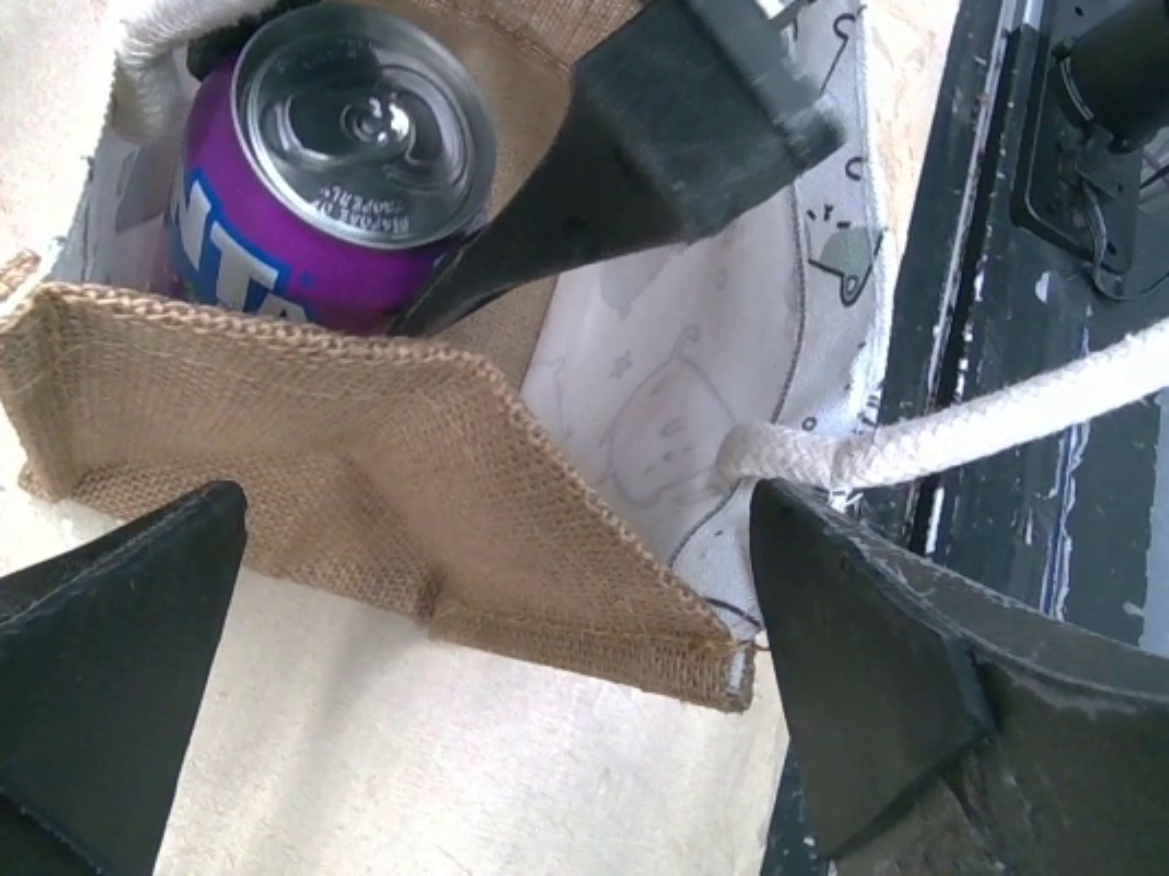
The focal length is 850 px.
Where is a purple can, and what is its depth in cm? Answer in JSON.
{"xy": [339, 156], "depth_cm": 16.3}
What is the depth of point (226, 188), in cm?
15.9
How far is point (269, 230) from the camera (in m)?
0.159
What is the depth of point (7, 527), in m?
0.233
